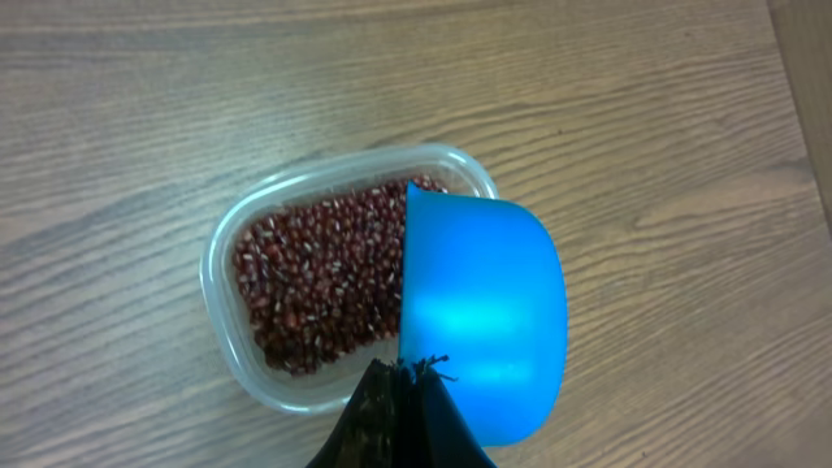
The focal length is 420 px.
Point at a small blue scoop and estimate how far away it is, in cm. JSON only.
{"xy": [484, 300], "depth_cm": 10.7}
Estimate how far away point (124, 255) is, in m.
0.240
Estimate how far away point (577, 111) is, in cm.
35.1
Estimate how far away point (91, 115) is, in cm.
23.9
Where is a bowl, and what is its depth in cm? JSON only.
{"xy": [319, 391], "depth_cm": 23.0}
